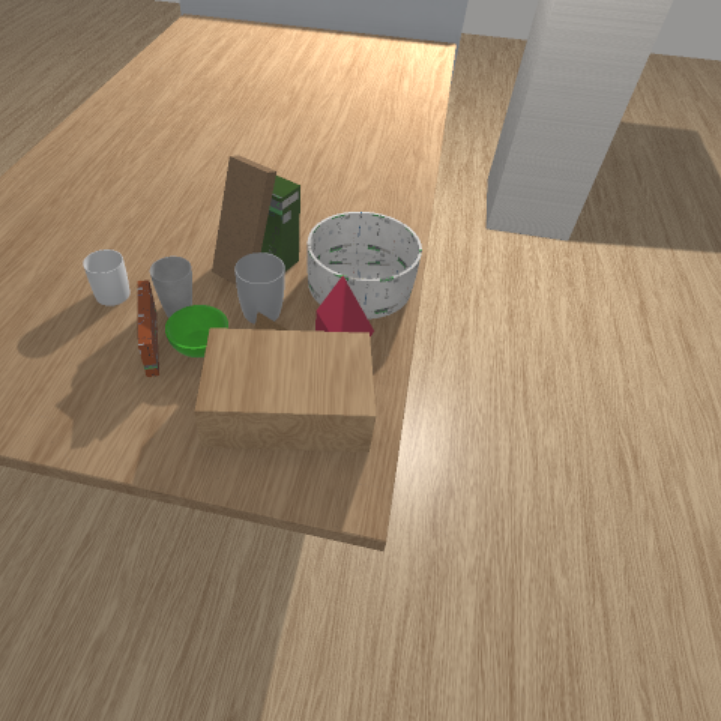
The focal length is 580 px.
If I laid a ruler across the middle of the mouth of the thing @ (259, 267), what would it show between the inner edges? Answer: 0.078 meters
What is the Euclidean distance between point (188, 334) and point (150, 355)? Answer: 0.107 meters
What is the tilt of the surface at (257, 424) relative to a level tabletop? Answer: 90°
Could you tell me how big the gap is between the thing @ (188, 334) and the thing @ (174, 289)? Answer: 0.014 meters
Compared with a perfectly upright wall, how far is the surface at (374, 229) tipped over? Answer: 1°
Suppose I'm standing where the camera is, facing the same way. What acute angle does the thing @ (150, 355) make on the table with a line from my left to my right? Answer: 75°
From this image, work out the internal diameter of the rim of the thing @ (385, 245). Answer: 0.191 meters
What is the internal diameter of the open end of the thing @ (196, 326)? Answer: 0.093 meters
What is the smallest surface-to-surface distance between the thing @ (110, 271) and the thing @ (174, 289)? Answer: 0.065 meters
